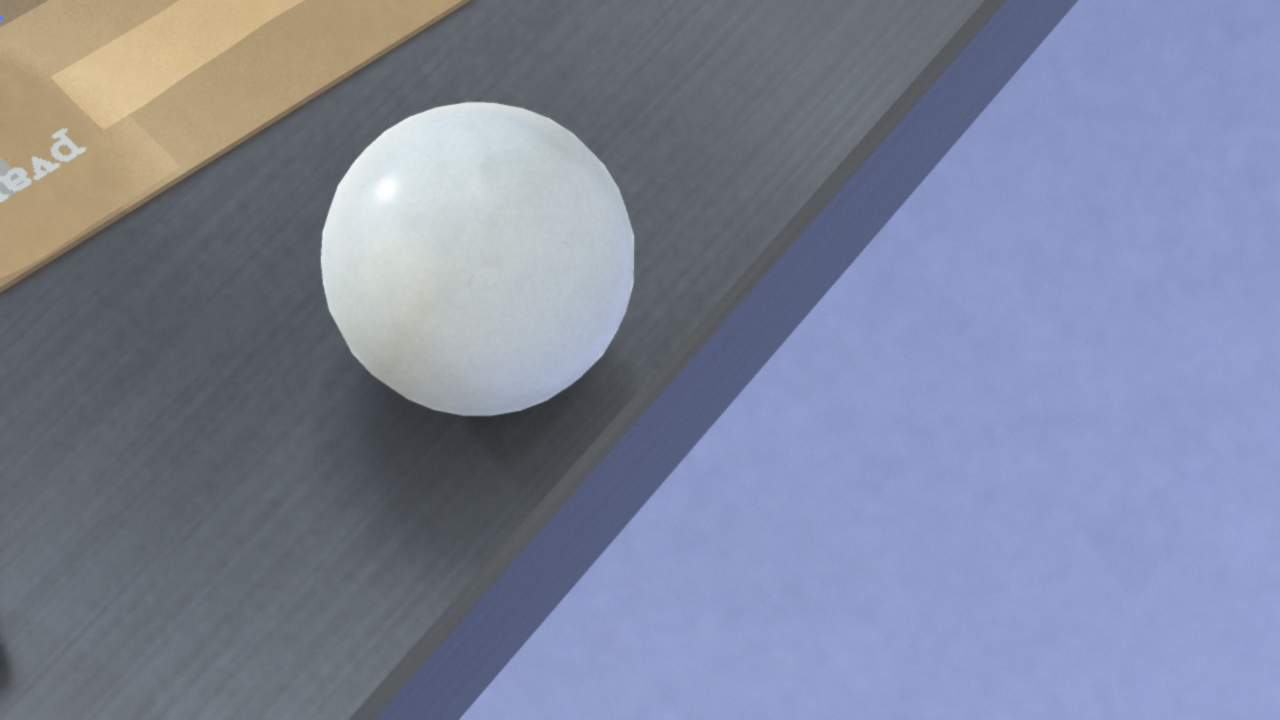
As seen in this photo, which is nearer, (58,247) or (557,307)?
(557,307)

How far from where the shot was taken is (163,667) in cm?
42.9

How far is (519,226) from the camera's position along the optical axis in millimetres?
423

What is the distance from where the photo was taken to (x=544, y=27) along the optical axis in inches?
19.56

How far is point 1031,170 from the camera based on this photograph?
4.758 feet

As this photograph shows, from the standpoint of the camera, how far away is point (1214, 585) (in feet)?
4.343

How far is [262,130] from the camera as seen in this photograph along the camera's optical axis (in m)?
0.484

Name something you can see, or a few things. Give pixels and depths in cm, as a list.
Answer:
- ball [477,258]: 42.2 cm

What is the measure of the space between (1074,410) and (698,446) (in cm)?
16.1

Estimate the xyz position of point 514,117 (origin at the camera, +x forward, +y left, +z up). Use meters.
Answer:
(0.434, 0.017, 0.032)

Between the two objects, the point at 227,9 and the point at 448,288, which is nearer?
the point at 448,288

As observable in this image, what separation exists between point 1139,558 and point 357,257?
93.9 cm

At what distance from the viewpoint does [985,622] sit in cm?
131.1

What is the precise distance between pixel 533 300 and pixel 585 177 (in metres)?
0.019

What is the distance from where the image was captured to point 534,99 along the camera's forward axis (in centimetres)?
48.8

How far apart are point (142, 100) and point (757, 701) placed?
0.830 m

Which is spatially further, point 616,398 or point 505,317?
point 616,398

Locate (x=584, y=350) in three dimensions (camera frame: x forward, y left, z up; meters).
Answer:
(0.434, 0.007, 0.001)
